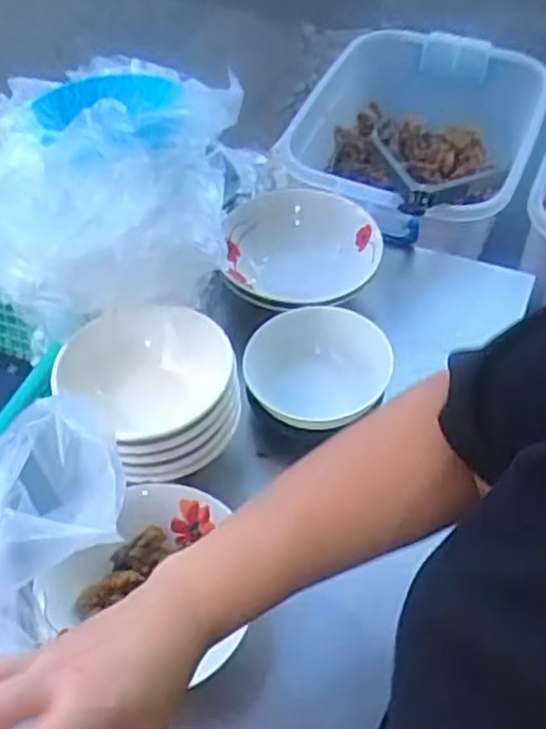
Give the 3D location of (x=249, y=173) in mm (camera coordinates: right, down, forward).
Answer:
(-25, -189, 739)

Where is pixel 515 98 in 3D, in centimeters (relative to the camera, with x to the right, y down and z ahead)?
(33.5, -36.8, 106.2)

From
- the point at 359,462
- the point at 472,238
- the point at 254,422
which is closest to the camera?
the point at 359,462

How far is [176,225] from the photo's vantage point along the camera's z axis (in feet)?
1.652

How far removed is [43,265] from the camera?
0.468 m

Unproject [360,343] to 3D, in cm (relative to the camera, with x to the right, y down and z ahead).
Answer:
(7.4, -1.7, 62.3)

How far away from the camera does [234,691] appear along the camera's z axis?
0.459 meters

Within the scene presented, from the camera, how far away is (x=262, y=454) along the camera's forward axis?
59.5cm

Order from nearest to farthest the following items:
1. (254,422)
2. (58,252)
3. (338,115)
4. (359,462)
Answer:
(359,462), (58,252), (254,422), (338,115)

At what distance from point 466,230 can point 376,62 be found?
0.300 m

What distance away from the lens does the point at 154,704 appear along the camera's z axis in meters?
0.310

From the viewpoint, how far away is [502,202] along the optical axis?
74.8 centimetres

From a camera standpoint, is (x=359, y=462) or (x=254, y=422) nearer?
(x=359, y=462)

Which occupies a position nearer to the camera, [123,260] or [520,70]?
[123,260]

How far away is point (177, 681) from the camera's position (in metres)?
0.324

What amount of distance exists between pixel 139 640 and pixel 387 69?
0.829m

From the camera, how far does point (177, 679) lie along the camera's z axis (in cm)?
32.4

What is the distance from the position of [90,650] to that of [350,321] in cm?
38.2

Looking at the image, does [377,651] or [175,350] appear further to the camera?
[175,350]

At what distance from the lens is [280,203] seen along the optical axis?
73.6 cm

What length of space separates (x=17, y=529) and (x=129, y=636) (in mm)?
71

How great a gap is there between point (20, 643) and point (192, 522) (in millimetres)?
172

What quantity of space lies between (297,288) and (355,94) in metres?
0.378
